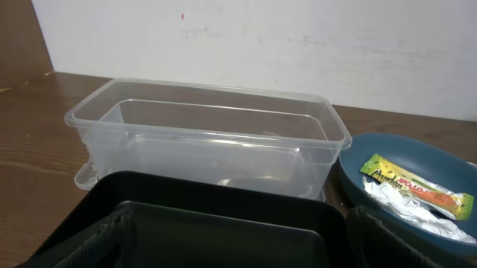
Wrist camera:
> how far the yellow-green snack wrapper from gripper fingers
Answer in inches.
About 14.0 inches.
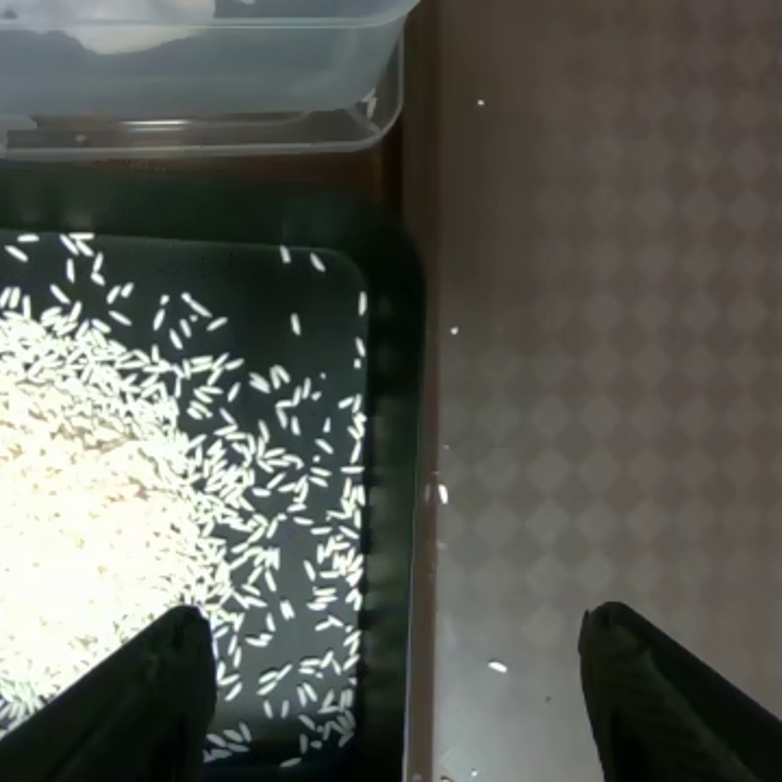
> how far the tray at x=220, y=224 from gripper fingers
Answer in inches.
About 5.9 inches.
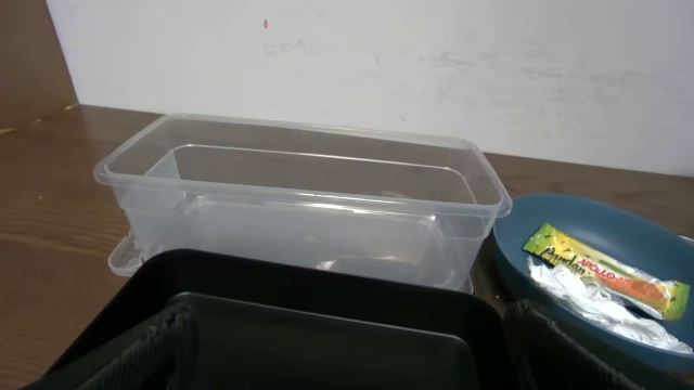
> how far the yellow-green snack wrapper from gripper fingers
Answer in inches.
About 14.0 inches.
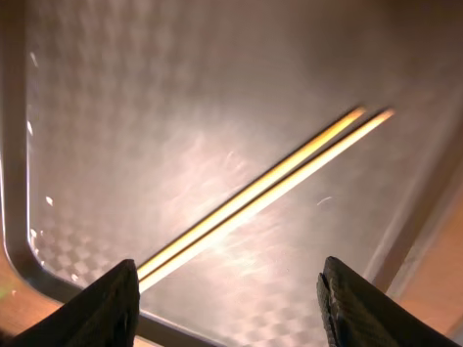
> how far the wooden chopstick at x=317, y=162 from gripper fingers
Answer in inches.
About 4.8 inches.
